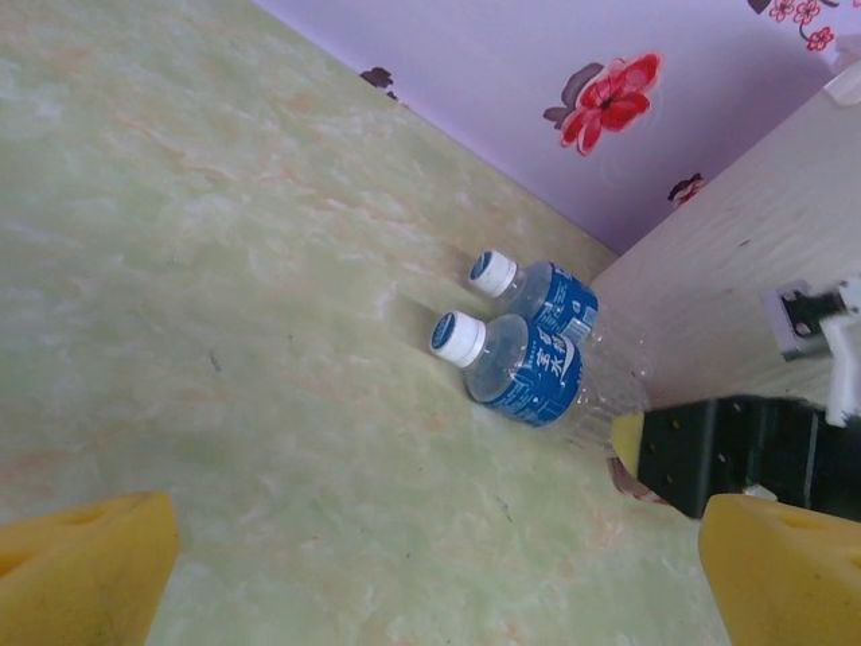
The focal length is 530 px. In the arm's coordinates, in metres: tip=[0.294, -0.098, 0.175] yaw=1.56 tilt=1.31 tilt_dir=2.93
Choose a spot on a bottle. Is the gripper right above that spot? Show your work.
Bottle: at (528, 373)
Where the gripper would land: (178, 635)
Error right in the image ~ 0.138 m
Error up in the image ~ 0.146 m
Image right, in the arm's axes = (cos(yaw), sin(yaw)) = (cos(1.56), sin(1.56)) = (0.011, 1.000)
Image up, in the arm's axes = (-sin(yaw), cos(yaw)) = (-1.000, 0.011)
Move = error right * image right + error up * image up = 0.138 * (0.011, 1.000) + 0.146 * (-1.000, 0.011) = (-0.144, 0.140) m
Target = tip + move = (0.294, -0.098) + (-0.144, 0.140) = (0.150, 0.042) m
Length of the move = sqrt((-0.144)**2 + 0.140**2) = 0.201 m
Lined up (within 0.02 m)? 0.201 >= 0.02, so no
